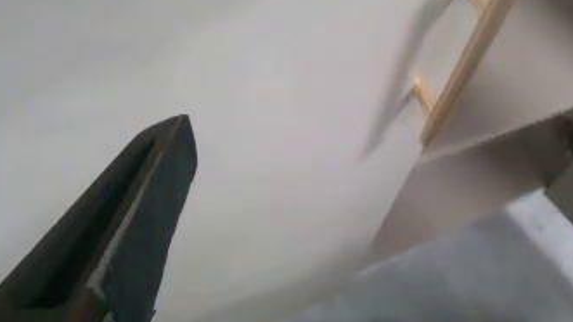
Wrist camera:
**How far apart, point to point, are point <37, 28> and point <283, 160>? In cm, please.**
It's about 17.7 centimetres.

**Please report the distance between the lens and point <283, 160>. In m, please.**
That's 0.326 metres.

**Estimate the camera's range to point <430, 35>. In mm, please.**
It's 289 millimetres away.

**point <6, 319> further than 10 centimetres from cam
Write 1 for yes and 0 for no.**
0

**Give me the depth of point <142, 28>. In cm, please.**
Somewhere near 18.3 centimetres.

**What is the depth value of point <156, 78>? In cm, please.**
The camera is 20.8 centimetres from point <156, 78>.

